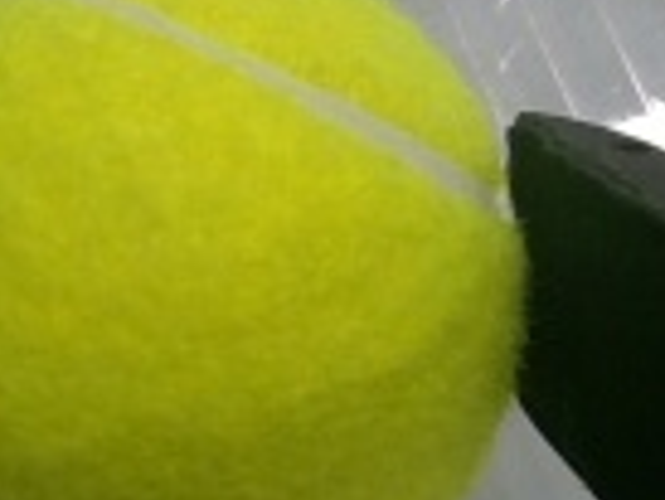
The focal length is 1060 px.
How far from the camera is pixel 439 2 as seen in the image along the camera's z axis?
158mm

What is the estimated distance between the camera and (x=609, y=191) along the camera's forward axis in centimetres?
9.5

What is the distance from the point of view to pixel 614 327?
9.5 centimetres

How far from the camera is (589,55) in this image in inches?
6.30

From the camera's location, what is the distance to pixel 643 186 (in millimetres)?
95

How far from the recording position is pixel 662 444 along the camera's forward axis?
0.090 metres

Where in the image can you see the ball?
[157,288]

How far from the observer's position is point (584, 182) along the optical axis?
9.8 cm
